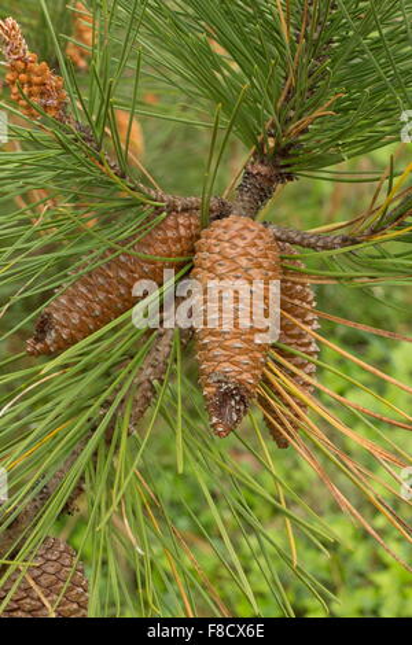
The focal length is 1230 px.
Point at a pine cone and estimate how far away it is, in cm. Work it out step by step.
Pixel: (236, 342)
Endpoints: (223, 435), (239, 216)
Apparent size = sqrt((239 - 223)**2 + (435 - 216)**2) = 220 px
Physical size ~ 10.5 cm
Depth = focal length * physical size / apparent size = 1230 * 10.5 / 220 = 58.7 cm
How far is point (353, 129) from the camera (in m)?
0.63
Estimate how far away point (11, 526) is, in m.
0.65
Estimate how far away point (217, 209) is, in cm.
65.2
